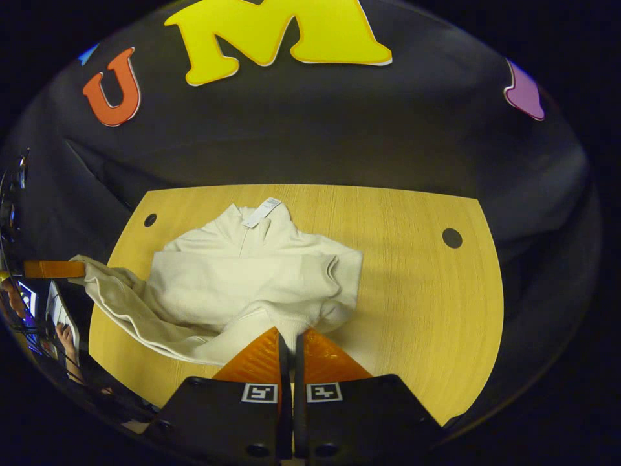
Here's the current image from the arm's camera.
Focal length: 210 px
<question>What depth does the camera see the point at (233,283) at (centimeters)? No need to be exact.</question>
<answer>38 centimeters</answer>
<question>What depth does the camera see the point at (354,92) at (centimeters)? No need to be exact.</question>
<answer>27 centimeters</answer>
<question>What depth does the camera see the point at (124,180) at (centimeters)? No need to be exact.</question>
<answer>56 centimeters</answer>
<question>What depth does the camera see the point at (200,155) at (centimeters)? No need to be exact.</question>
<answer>45 centimeters</answer>
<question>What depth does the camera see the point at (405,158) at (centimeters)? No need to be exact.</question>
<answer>40 centimeters</answer>
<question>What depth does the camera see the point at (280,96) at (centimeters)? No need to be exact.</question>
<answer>29 centimeters</answer>
